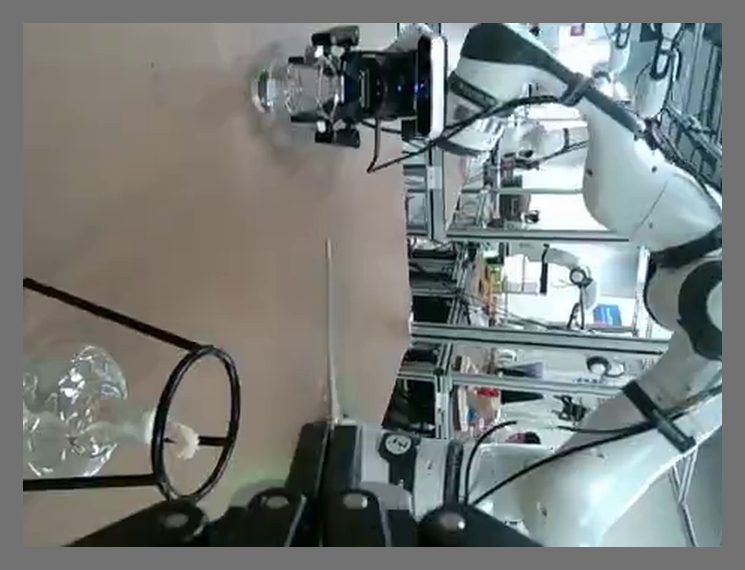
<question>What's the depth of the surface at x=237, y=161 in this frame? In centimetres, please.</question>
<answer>I'd say 58.1 centimetres.</answer>
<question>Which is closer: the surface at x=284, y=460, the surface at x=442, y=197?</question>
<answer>The surface at x=284, y=460.</answer>
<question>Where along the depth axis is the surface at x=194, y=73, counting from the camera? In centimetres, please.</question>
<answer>49.3 centimetres, roughly.</answer>
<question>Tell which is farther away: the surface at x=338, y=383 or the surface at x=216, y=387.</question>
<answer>The surface at x=338, y=383 is the more distant one.</answer>
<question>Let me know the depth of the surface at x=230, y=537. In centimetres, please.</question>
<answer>The camera is 9.9 centimetres from the surface at x=230, y=537.</answer>
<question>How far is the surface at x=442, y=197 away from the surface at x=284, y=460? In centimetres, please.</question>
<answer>It's about 154.1 centimetres.</answer>
